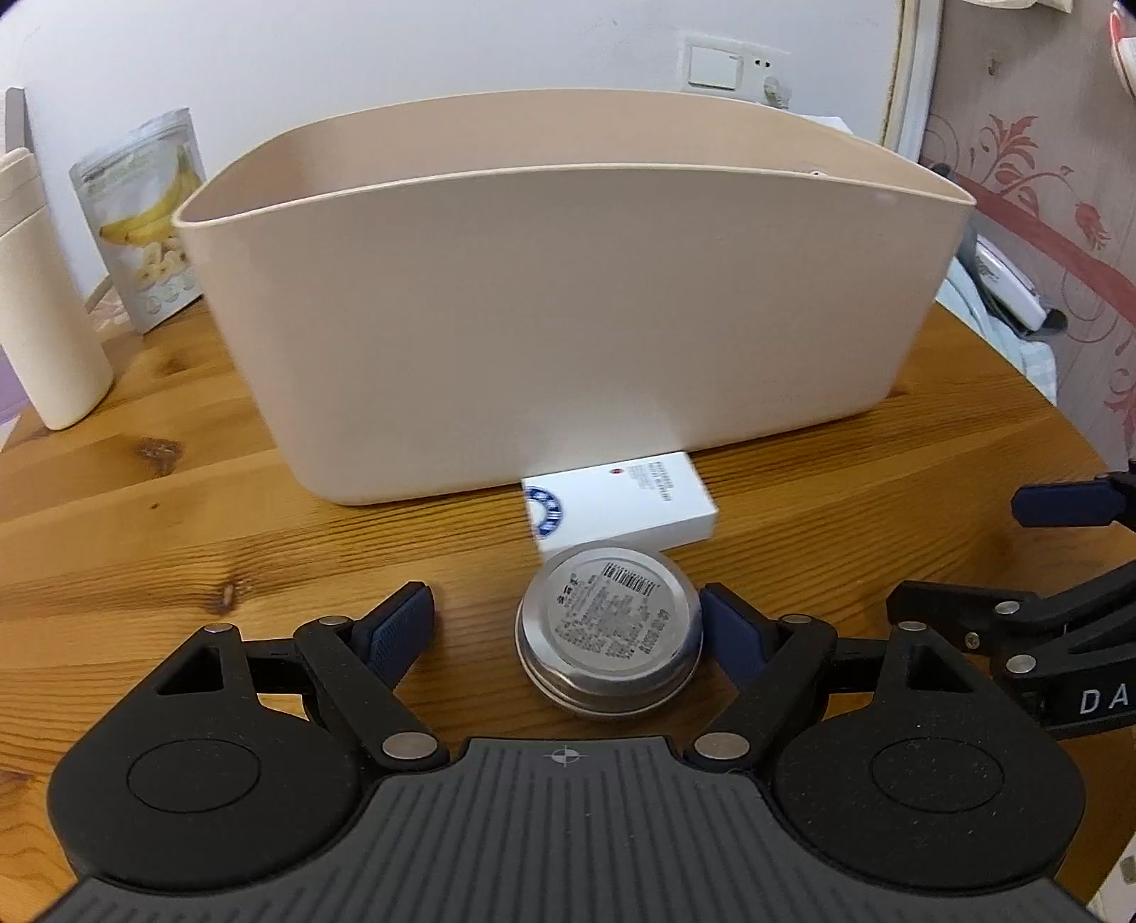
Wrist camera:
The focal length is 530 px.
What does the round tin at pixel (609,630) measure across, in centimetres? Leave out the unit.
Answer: 4.7
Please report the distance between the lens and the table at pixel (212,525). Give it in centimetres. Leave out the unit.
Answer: 18.0
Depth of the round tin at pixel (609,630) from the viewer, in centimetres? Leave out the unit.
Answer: 12.7
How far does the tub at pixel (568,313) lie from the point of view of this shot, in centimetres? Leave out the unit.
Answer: 13.3
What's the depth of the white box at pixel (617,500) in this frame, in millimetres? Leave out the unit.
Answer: 174
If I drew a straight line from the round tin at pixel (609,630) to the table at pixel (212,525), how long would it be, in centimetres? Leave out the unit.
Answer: 16.4
